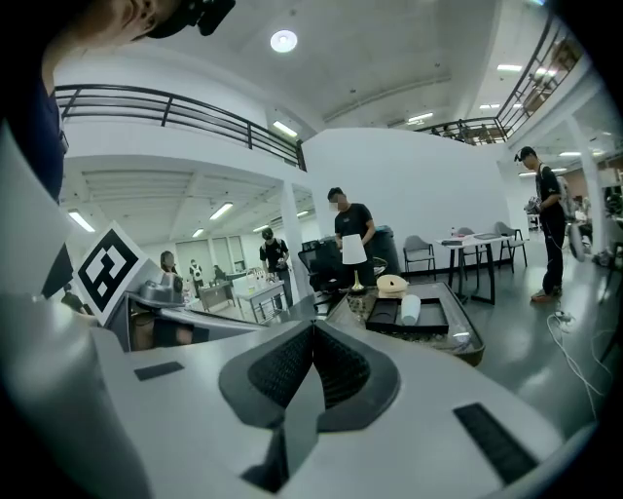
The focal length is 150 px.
Straight-line distance, the spot at pixel (176, 249) to the small white cup located at (411, 310) in feet? Return JSON.
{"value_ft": 22.0}
As seen in the photo, which lies farther from the camera: the small white cup located at (411, 310) or the spot at pixel (184, 327)? Return JSON.
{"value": "small white cup located at (411, 310)"}
Tell me by how much the spot at pixel (176, 249) is farther from the camera than the spot at pixel (377, 320). Use feet. Return JSON.
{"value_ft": 12.5}
Is the spot at pixel (395, 316) further back in the scene than the spot at pixel (385, 214)? Return JSON.
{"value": false}
